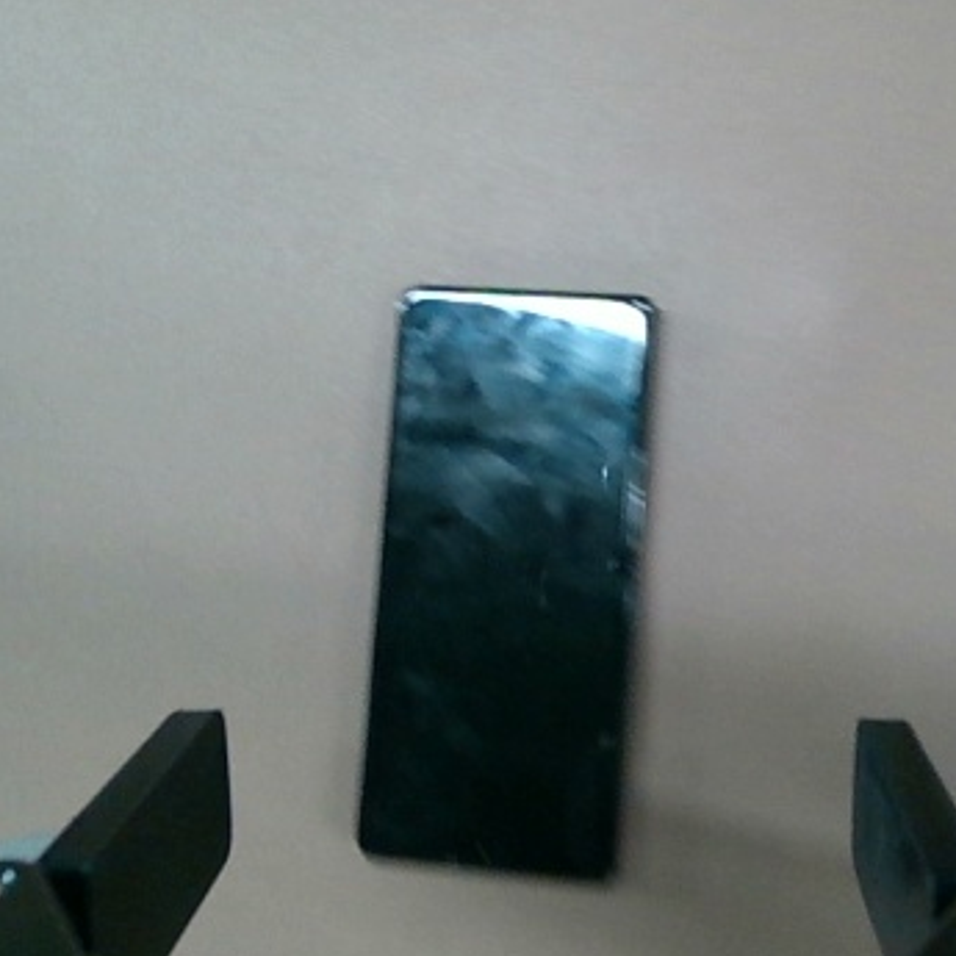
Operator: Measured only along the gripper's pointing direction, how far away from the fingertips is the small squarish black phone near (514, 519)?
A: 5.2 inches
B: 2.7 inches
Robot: A
